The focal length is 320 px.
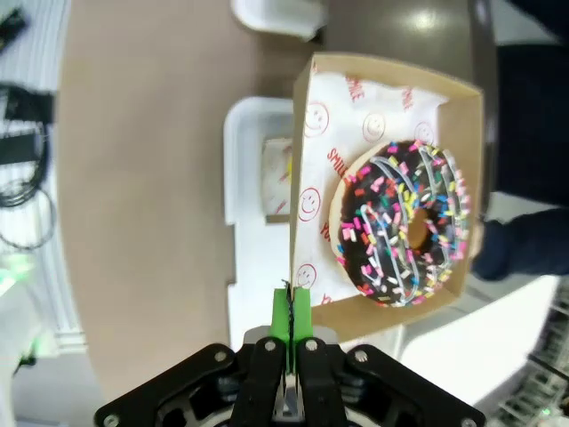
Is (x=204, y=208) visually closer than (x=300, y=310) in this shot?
No

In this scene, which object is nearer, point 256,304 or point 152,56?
point 152,56

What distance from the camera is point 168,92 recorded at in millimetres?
411

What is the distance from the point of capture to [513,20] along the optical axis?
175.9 centimetres

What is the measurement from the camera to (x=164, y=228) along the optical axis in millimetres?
455

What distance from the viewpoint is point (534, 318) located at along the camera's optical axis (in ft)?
3.848

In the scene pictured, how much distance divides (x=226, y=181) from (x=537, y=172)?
597 mm

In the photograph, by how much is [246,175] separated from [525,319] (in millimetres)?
1410

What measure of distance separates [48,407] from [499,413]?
620.2 centimetres

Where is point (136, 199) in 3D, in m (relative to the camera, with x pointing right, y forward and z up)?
(-0.214, 0.430, 0.030)

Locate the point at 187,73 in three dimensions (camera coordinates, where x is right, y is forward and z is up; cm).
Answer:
(-14.1, 41.4, 21.1)

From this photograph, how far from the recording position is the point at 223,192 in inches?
18.82

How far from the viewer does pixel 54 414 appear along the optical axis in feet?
4.147

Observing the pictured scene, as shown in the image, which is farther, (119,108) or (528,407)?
(528,407)

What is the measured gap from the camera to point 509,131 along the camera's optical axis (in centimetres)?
53.2

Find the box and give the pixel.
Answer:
[313, 160]

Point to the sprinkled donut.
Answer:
[404, 223]

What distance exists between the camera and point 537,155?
48.5 cm

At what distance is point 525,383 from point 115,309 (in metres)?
6.257
